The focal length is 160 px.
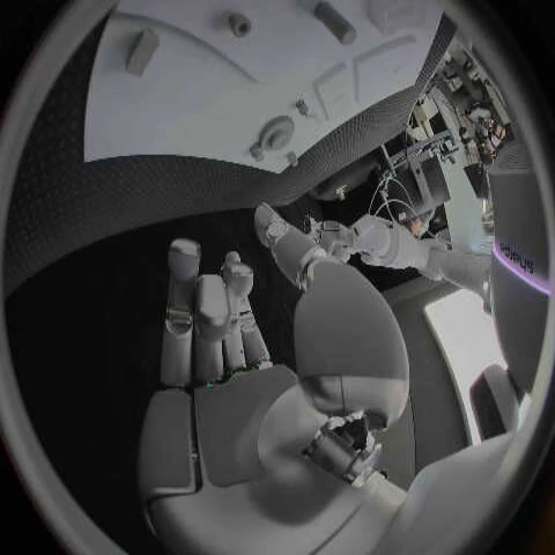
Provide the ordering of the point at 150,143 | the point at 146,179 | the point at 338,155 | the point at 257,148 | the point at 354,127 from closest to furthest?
the point at 150,143 < the point at 146,179 < the point at 257,148 < the point at 354,127 < the point at 338,155

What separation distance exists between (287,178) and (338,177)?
1064 millimetres

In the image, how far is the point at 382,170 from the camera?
43.50 inches

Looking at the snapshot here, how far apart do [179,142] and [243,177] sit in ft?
0.64

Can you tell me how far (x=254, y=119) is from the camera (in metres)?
0.17

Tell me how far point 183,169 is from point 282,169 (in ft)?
0.85

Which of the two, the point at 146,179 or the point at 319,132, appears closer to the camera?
the point at 146,179

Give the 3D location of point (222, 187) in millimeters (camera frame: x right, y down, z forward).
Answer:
(-110, -157, 310)

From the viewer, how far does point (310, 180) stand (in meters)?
0.61

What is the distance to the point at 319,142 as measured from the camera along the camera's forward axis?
1.055 feet

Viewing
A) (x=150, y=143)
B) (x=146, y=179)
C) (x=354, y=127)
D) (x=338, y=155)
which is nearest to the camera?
(x=150, y=143)

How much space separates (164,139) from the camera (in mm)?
119

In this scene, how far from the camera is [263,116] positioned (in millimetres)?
170

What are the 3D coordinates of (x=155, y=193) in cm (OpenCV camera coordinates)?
(-18.3, -10.5, 18.9)

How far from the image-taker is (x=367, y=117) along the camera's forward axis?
26.3 centimetres

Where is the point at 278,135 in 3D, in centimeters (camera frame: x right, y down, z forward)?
(0.7, -17.1, 20.0)

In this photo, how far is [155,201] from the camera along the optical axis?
0.20 metres

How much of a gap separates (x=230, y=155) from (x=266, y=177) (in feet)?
0.58

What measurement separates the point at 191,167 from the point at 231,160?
69 millimetres

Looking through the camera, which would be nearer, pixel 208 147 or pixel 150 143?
pixel 150 143

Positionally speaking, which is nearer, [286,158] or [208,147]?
[208,147]

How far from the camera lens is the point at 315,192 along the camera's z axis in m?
1.38

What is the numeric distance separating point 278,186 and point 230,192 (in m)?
0.20
